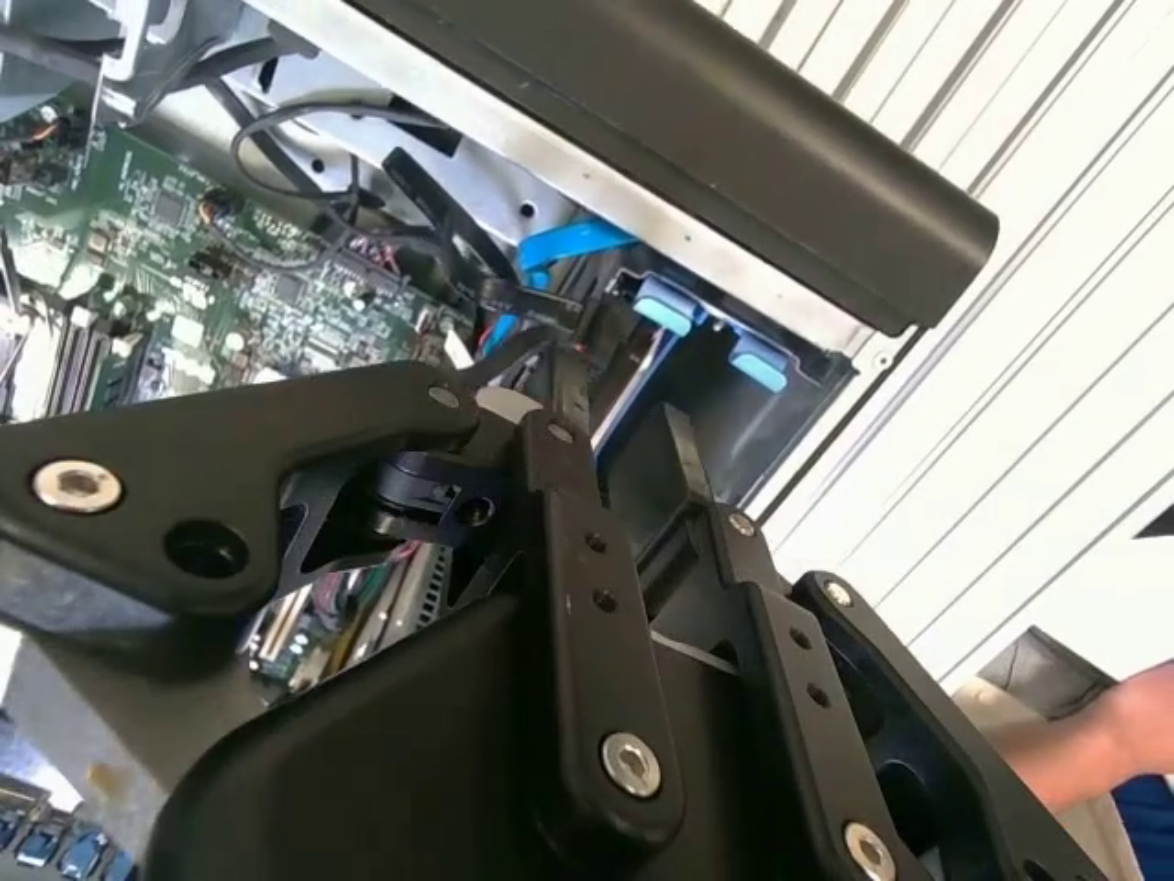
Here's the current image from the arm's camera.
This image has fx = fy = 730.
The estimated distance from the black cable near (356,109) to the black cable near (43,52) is 8.0 centimeters.
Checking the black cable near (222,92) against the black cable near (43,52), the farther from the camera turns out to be the black cable near (222,92).
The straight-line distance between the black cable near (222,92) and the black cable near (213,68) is 11.3 centimeters.
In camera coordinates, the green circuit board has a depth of 32.5 centimeters.
